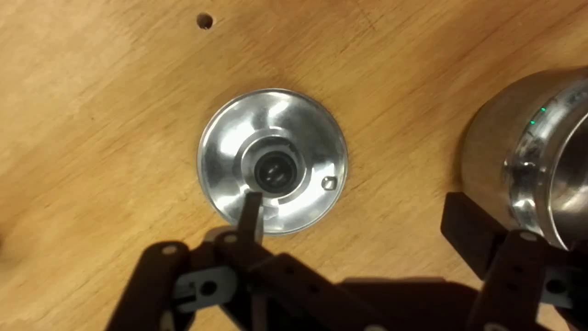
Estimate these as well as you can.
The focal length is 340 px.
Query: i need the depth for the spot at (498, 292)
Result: Depth: 8 cm.
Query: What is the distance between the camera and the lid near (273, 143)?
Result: The depth is 20 cm.
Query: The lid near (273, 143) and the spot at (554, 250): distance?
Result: They're about 14 cm apart.
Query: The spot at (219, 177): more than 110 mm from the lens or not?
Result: Yes.
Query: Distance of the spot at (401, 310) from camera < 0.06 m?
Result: No.
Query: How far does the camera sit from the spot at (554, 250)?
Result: Maybe 12 cm.
